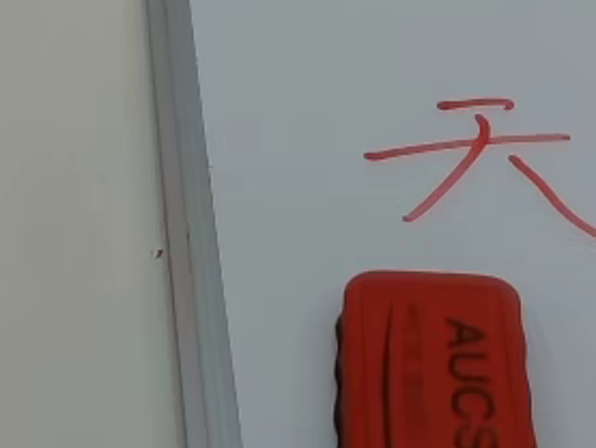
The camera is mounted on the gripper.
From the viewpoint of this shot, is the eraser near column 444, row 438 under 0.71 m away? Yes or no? Yes.
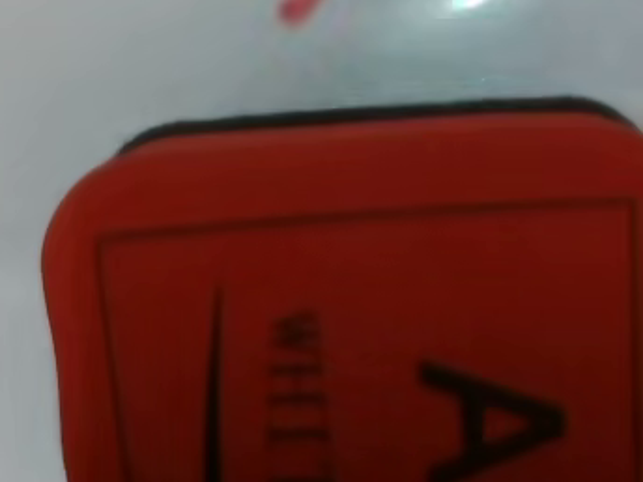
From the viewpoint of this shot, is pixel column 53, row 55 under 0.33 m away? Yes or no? Yes.
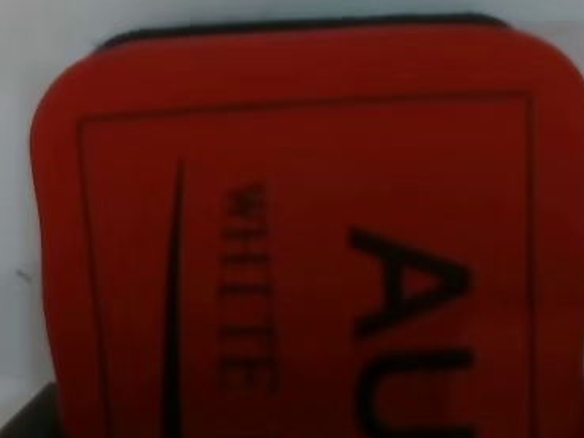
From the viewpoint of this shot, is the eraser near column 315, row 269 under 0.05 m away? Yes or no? No.
